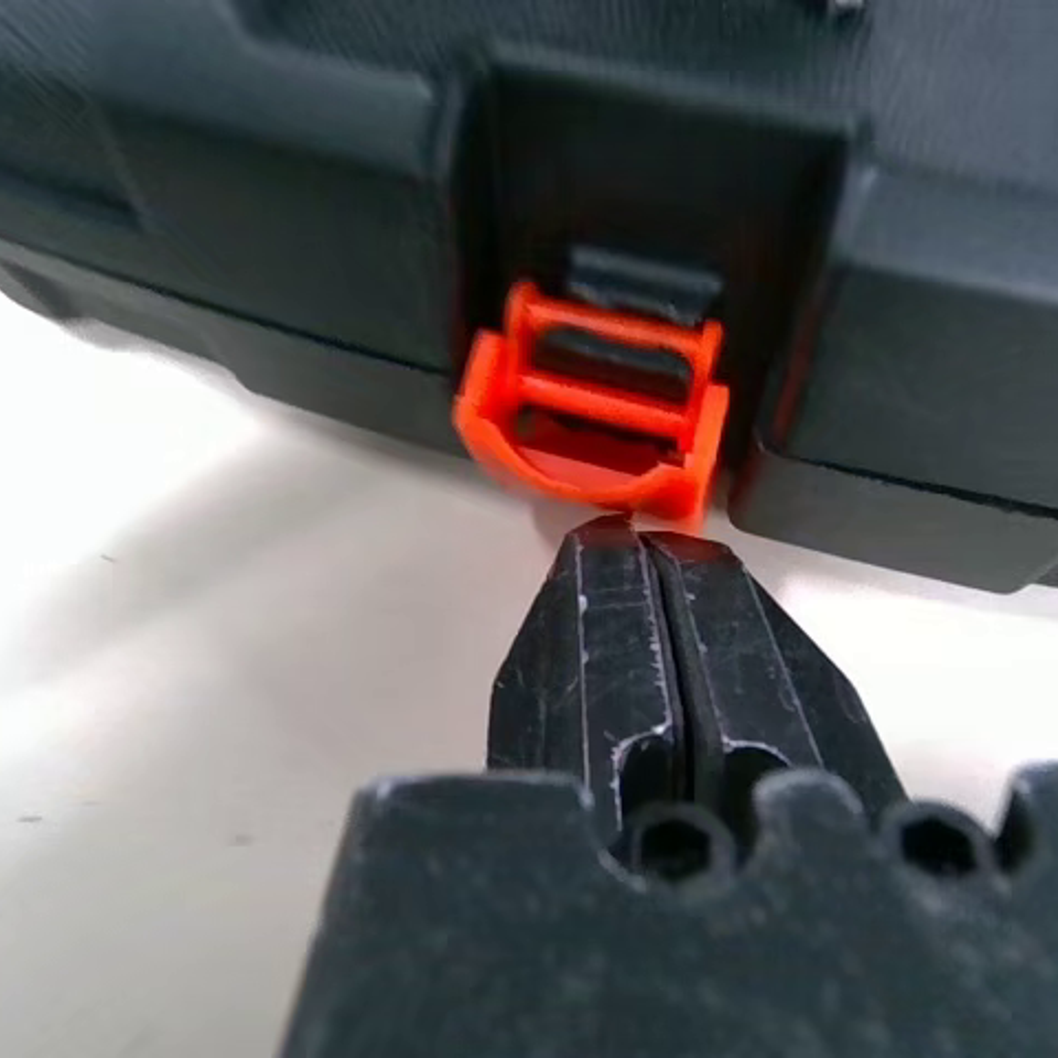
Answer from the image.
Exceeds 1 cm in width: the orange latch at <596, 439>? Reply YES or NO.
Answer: YES
